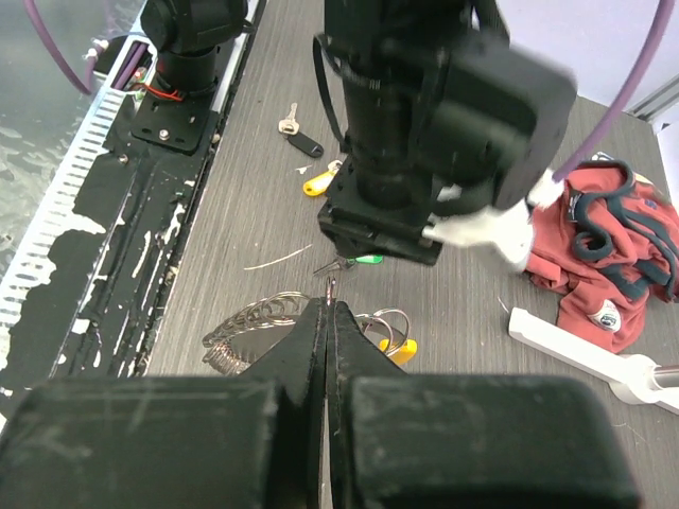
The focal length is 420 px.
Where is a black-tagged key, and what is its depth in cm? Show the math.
Position in the image: (298, 140)
Edge pixels: (292, 136), (322, 154)
Span in the image = √((322 - 292)² + (154 - 136)²) = 35 px
Real span ≈ 4.2 cm
Depth = focal length · real span / span in the image = 420 · 4.2 / 35 = 50.4 cm
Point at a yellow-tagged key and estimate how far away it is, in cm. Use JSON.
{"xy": [316, 186], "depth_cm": 48.2}
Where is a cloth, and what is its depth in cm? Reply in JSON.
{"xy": [605, 251], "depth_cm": 49.1}
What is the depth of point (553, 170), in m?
0.618
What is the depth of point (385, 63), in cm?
21.1
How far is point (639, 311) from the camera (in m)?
0.529
